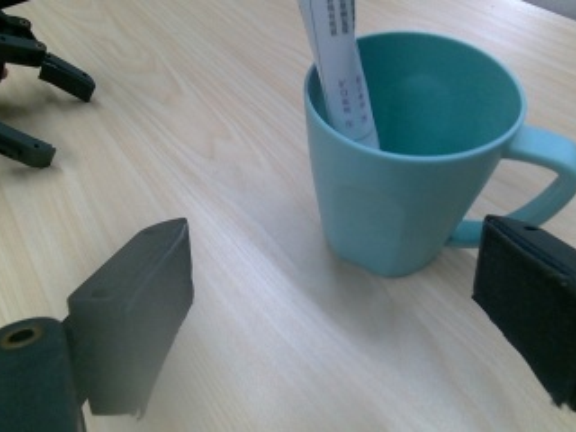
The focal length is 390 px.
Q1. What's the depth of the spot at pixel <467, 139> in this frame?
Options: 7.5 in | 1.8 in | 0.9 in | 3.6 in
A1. 7.5 in

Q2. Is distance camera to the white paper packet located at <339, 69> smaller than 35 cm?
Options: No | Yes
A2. Yes

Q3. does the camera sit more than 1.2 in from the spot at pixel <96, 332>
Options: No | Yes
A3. Yes

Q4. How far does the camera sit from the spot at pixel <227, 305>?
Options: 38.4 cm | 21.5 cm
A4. 21.5 cm

